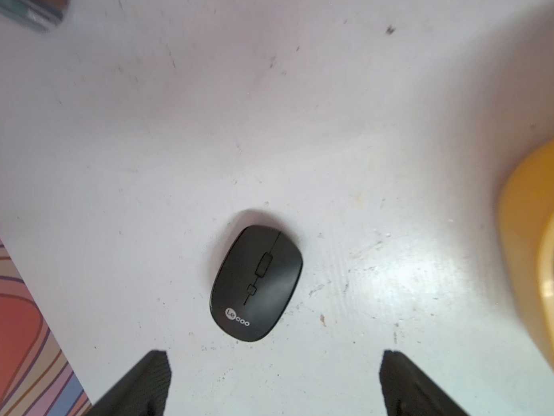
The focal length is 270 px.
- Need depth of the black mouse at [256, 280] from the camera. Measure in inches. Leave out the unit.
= 7.7
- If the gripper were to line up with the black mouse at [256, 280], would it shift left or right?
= left
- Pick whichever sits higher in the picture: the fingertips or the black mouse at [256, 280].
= the black mouse at [256, 280]
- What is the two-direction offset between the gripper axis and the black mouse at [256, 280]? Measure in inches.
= 0.4 left, 1.5 down
